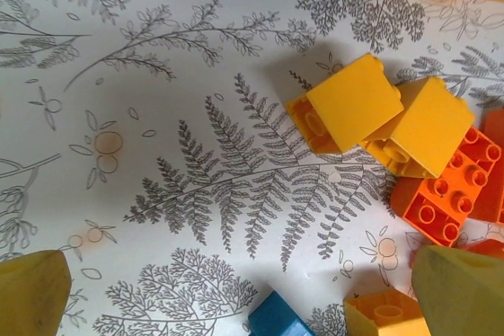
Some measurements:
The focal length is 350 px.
Viewing this photo the right way up, on which side of the red-orange brick at pixel 442,194 does the blue brick at pixel 283,328 appear: right or left? Answer: Left.
If this photo were printed on thin paper and viewed through the back against a light, would the red-orange brick at pixel 442,194 appear to the left or right of the blue brick at pixel 283,328? Answer: Left.
